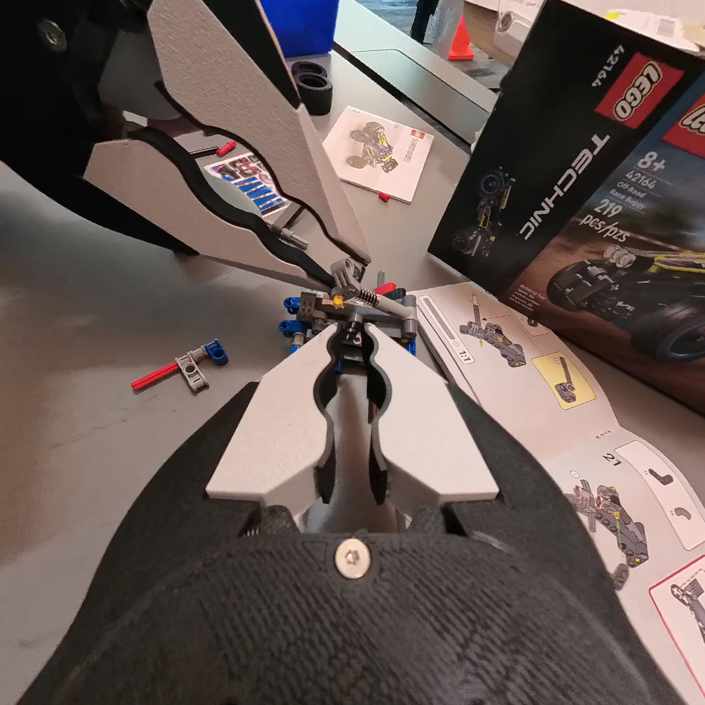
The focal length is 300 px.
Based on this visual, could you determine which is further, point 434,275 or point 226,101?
point 434,275

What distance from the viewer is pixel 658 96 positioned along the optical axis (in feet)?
0.406

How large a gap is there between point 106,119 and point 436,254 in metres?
0.207

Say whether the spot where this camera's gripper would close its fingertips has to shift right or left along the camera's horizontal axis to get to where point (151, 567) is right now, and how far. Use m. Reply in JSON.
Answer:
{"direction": "left", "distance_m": 0.035}

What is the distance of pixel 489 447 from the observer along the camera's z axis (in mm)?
74

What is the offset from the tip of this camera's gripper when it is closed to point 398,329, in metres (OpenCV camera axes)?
(0.026, 0.002, 0.010)

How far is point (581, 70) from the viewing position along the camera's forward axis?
5.19 inches

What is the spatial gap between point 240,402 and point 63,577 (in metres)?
0.117

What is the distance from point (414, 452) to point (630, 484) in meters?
0.174

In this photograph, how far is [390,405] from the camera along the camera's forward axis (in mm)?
85

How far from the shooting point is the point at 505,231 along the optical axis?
195 mm

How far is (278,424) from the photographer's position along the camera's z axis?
7.9 cm

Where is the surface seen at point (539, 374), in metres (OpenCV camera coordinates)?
(0.125, 0.015, 0.197)

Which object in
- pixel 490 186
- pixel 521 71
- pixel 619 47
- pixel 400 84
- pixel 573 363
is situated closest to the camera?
pixel 619 47

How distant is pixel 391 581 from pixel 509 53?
36.8cm

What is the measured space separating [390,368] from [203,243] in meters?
0.090

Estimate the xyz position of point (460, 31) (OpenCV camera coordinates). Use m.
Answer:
(0.853, -2.534, 2.334)

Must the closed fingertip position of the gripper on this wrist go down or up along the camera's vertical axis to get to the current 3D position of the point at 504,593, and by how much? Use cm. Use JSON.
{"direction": "down", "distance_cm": 5.2}

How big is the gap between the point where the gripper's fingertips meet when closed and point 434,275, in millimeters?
118

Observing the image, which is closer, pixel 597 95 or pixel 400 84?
pixel 597 95

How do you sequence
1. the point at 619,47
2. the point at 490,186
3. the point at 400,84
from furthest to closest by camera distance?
the point at 400,84 > the point at 490,186 > the point at 619,47

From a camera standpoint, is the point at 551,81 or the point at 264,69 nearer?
the point at 264,69

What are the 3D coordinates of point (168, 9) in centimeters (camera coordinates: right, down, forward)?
(-5.0, -9.3, 8.0)

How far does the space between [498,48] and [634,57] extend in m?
0.193

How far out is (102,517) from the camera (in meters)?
0.130

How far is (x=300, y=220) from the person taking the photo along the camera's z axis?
9.57 inches

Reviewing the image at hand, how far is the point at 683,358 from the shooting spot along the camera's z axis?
18.7 centimetres
